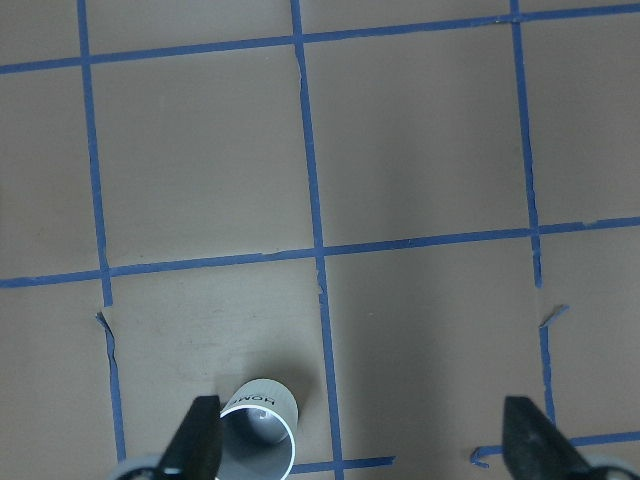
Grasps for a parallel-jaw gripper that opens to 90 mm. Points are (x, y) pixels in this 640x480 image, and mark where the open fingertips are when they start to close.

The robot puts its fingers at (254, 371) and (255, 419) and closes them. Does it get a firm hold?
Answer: Yes

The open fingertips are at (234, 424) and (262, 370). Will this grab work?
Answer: Yes

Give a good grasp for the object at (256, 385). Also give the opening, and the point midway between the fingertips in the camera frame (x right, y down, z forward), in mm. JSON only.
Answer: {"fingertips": [[263, 422], [276, 376]], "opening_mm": 46, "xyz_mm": [-51, 152, 448]}

